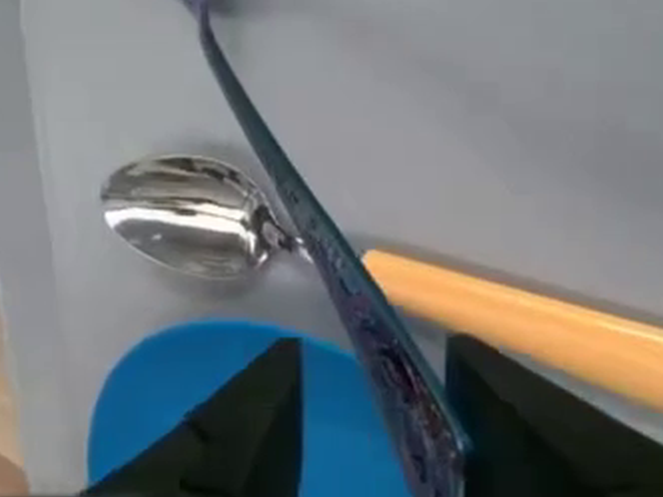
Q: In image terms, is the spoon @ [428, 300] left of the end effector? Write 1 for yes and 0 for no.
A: 0
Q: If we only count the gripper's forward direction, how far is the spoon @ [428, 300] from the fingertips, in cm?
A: In the pointing direction, the distance still to close between the jaws and the spoon @ [428, 300] is 6 cm.
